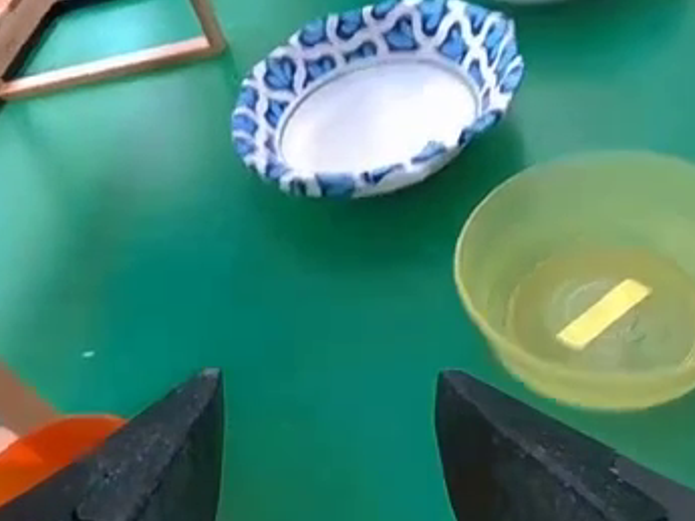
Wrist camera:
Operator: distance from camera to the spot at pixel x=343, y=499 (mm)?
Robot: ~305 millimetres
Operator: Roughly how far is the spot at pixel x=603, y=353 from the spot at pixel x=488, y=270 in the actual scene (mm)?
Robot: ~63 millimetres
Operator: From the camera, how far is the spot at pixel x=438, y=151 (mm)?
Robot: ~356 millimetres
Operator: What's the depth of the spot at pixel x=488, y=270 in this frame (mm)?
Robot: ~323 millimetres
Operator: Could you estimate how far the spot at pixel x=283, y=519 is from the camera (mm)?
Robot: ~303 millimetres
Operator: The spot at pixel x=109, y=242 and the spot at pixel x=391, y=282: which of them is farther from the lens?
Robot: the spot at pixel x=109, y=242
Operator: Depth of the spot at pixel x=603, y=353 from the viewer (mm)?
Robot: ~308 millimetres
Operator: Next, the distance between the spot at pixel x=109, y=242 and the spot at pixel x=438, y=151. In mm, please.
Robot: ~244 millimetres
